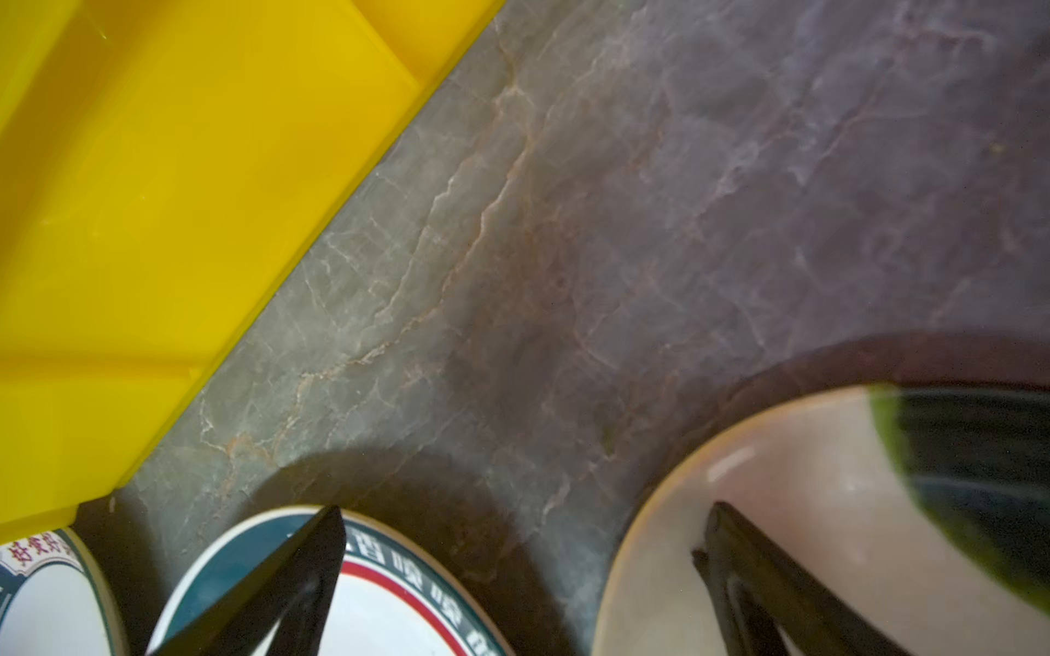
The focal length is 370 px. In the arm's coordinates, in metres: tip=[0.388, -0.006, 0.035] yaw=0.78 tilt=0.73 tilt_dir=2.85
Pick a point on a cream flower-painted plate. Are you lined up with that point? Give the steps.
Cream flower-painted plate: pixel (894, 484)
Where the gripper would land if lowered straight down: (540, 504)
Offset right in the image ≈ 0.085 m
Offset up in the image ≈ 0.012 m
Image right, in the arm's axes = (cos(yaw), sin(yaw)) = (cos(0.78), sin(0.78)) = (0.711, 0.703)
Image up, in the arm's axes = (-sin(yaw), cos(yaw)) = (-0.703, 0.711)
Move = offset right · image right + offset up · image up = 0.085 · (0.711, 0.703) + 0.012 · (-0.703, 0.711) = (0.052, 0.068) m
New position = tip + move = (0.388, -0.006) + (0.052, 0.068) = (0.440, 0.062) m
Distance to move = √(0.052² + 0.068²) = 0.086 m
Lined up (within 0.02 m)? 0.086 ≥ 0.02, so no
